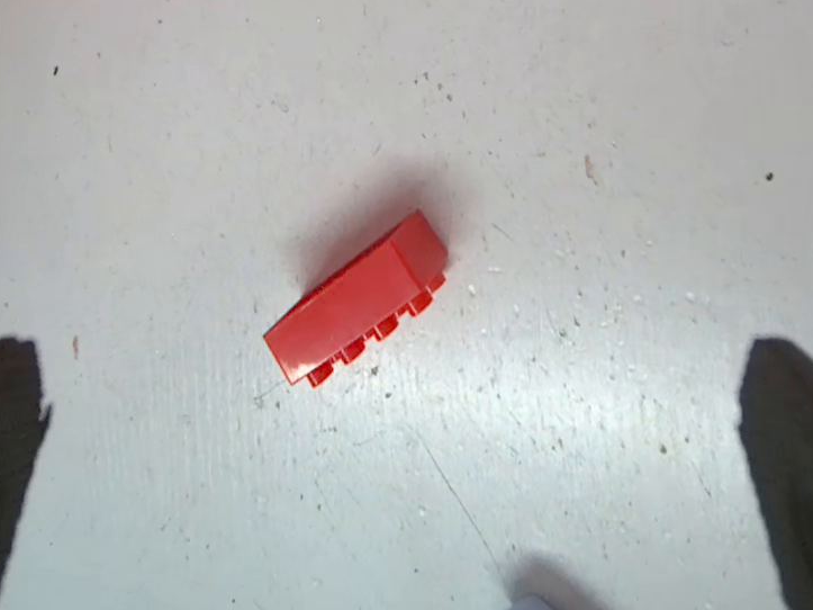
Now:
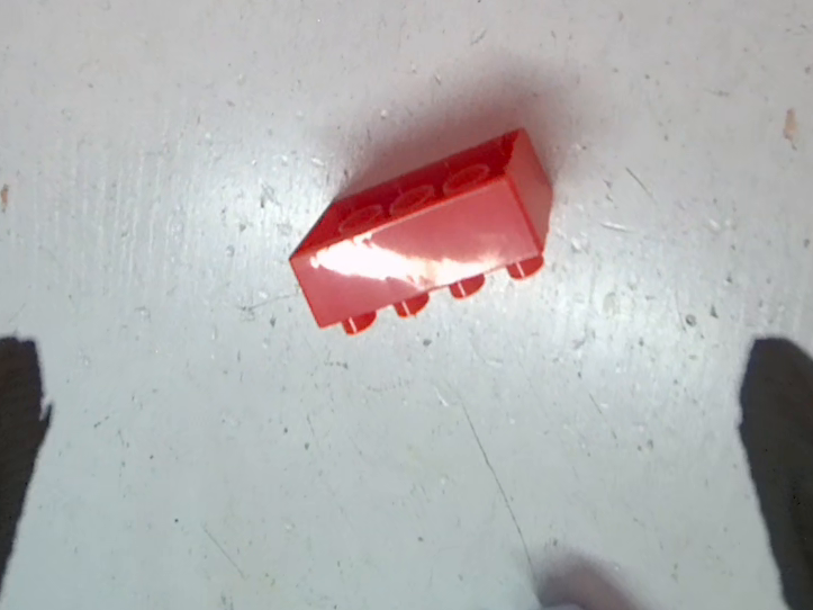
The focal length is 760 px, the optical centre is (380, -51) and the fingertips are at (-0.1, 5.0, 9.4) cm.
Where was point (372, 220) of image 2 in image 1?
[321, 298]
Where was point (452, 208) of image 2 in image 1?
[369, 274]
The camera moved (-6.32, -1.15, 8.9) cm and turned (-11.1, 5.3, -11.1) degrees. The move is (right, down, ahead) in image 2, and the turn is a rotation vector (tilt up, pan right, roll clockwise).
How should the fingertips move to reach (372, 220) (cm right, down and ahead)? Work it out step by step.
Same point in image 1: (321, 298)
Lens distortion: small
Without the rotation = (321, 298) rotated by (11.1, -5.3, 11.1) degrees = (206, 114)
Disparity in x = 206 − 372 = -166 px
Pixels from centre = 206 − 380 = -174 px
Depth = (focal length × move right − pixels from centre × move ahead) ÷ disparity = (760 × (-6.32) − (-174) × 8.9) ÷ (-166) = (-4803.2 − (-1548.6)) ÷ (-166) = -3254.6 ÷ (-166) = 19.6 cm
Right of the camera ≈ -0.2 cm
Down from the camera ≈ 6.5 cm
Offset = (right, down, depth) − fingertips = (-0.2, 6.5, 19.6) − (-0.1, 5.0, 9.4) = (-0.1, 1.5, 10.2) cm
Between the fingers? no
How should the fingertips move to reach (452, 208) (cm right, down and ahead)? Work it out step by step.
Same point in image 1: (369, 274)
Lens distortion: small
Without the rotation = (369, 274) rotated by (11.1, -5.3, 11.1) degrees = (256, 100)
Disparity in x = 256 − 452 = -196 px
Pixels from centre = 256 − 380 = -124 px
Depth = (focal length × move right − pixels from centre × move ahead) ÷ disparity = (760 × (-6.32) − (-124) × 8.9) ÷ (-196) = (-4803.2 − (-1103.6)) ÷ (-196) = -3699.6 ÷ (-196) = 18.9 cm
Right of the camera ≈ 1.8 cm
Down from the camera ≈ 6.0 cm
Offset = (right, down, depth) − fingertips = (1.8, 6.0, 18.9) − (-0.1, 5.0, 9.4) = (1.9, 1.0, 9.5) cm
Between the fingers? no
